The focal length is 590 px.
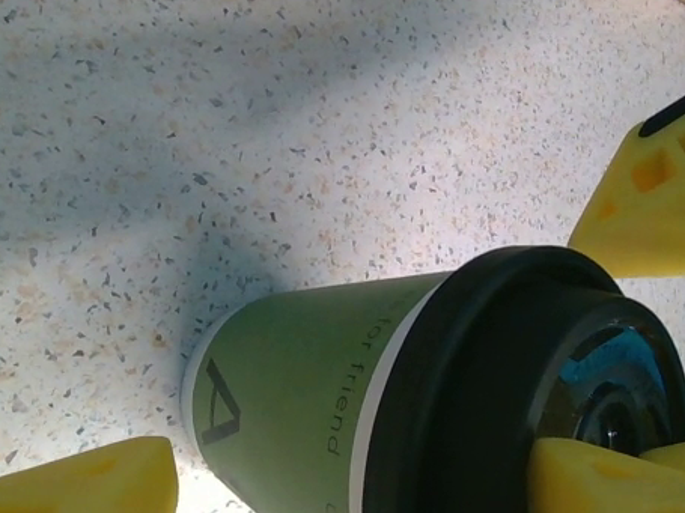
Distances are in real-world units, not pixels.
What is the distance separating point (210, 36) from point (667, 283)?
356mm

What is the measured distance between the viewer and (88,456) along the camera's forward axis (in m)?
0.082

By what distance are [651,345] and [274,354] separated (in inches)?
3.19

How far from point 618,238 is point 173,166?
5.06 inches

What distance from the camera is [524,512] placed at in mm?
87

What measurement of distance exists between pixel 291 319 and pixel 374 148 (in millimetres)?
110

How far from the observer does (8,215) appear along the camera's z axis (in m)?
0.152

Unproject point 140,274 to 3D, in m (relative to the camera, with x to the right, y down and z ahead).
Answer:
(-0.060, 0.005, 0.174)

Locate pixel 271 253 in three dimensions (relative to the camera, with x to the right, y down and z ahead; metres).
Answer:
(-0.024, -0.001, 0.203)

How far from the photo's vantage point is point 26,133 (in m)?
0.155

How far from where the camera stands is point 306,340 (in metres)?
0.130

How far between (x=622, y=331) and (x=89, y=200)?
139 mm

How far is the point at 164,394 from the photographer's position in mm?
178

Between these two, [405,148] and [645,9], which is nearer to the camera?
[405,148]

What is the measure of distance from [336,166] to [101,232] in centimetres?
9.1

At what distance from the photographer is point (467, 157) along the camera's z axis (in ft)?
0.892

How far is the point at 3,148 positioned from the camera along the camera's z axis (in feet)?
0.498

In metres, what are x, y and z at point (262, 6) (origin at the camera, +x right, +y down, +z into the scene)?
(-0.028, -0.087, 0.203)

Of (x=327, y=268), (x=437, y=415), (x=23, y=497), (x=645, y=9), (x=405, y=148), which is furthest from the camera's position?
(x=645, y=9)

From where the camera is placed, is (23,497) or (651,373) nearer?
(23,497)

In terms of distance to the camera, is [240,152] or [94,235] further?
[240,152]

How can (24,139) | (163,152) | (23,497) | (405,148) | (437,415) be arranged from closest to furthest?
(23,497) < (437,415) < (24,139) < (163,152) < (405,148)

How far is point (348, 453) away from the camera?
0.328 ft
